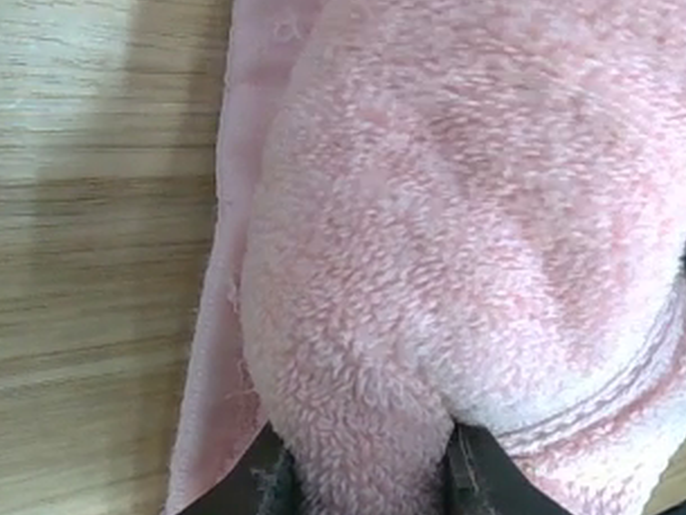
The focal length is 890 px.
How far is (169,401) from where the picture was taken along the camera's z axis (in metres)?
0.159

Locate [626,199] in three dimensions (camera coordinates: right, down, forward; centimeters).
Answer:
(4.0, -0.8, 12.3)

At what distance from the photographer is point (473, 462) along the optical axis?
11.6cm

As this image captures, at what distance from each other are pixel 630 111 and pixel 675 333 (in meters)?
0.041

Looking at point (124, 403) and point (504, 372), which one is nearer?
point (504, 372)

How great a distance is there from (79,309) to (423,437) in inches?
2.34

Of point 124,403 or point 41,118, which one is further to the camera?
point 124,403

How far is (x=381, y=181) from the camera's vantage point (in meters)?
0.123

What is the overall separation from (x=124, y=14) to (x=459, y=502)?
0.084 meters

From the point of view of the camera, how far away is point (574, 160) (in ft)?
0.401

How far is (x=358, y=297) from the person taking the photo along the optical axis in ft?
0.396

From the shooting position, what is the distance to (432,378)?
122 millimetres

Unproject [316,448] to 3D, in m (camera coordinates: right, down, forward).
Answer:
(-0.004, 0.027, 0.121)

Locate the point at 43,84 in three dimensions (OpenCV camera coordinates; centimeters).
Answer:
(-4.2, -2.4, 12.9)

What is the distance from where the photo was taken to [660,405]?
0.480 ft

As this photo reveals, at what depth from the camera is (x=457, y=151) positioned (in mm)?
124

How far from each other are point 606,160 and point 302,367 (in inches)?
2.01

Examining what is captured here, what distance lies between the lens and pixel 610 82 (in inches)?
4.80

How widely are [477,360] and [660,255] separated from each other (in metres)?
0.031

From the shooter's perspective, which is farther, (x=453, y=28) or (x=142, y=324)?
(x=142, y=324)
